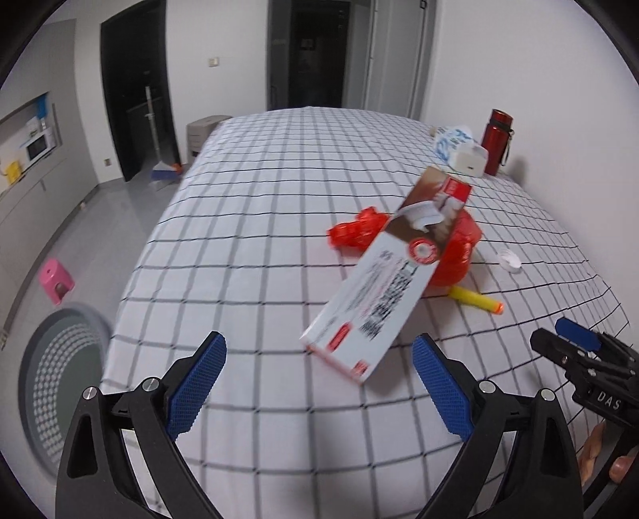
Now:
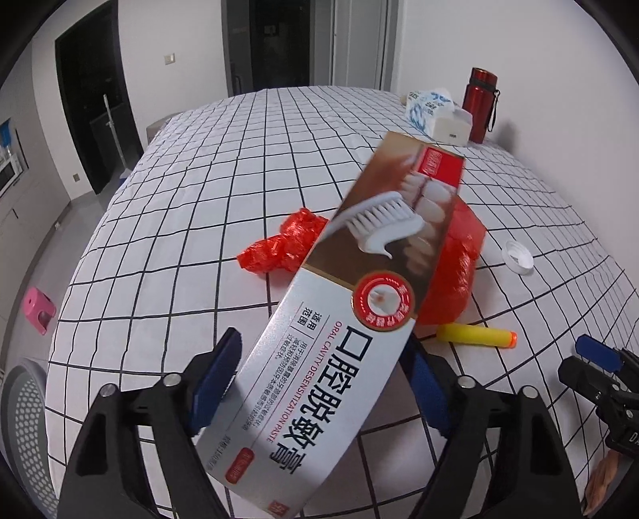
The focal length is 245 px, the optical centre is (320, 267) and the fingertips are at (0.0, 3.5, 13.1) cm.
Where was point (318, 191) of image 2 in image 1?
[369, 200]
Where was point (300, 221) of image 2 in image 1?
[371, 213]
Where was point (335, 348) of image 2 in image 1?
[399, 269]
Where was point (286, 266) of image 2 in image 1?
[357, 241]
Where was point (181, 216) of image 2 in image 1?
[263, 203]
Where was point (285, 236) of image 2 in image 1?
[360, 222]
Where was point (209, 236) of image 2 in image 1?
[290, 220]
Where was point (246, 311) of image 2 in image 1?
[325, 268]
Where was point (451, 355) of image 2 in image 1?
[457, 309]
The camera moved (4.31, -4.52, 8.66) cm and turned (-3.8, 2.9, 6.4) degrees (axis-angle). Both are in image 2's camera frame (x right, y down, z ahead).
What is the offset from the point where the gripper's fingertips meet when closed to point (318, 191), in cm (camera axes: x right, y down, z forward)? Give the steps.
Match in image 1: (369, 200)
Lens distortion: too large to triangulate
Depth ≈ 25.0 cm
Right of the camera ≈ -0.1 cm
Down from the camera ≈ -7.9 cm
From the fingertips = (right, down, depth) − fingertips = (-0.1, -7.9, 25.0) − (0.0, 3.5, 13.1) = (-0.1, -11.4, 11.9) cm
Would closing now pinch that exact spot? no
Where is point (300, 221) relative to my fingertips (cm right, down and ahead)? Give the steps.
Match in image 1: (371, 213)
Lens distortion: small
Corrected for the turn = (371, 213) rotated by (3.8, -2.9, -6.4) degrees = (352, 192)
Shift in x = 352 − 300 = 52 px
Pixels from centre = 352 − 320 = 32 px
Depth = (focal length × move right − pixels from centre × move ahead) ÷ shift = (245 × 4.31 − 32 × 8.66) ÷ 52 = (1055.95 − 277.12) ÷ 52 = 778.83 ÷ 52 = 15.0 cm
Right of the camera = (x − centre x) × depth ÷ focal length = (300 − 320) × 15.0 ÷ 245 = -1.2 cm
Down from the camera = (y − centre y) × depth ÷ focal length = (221 − 267) × 15.0 ÷ 245 = -2.8 cm
From the fingertips = (right, down, depth) − fingertips = (-1.2, -2.8, 15.0) − (0.0, 3.5, 13.1) = (-1.2, -6.3, 1.9) cm
Would closing now pinch that exact spot? no
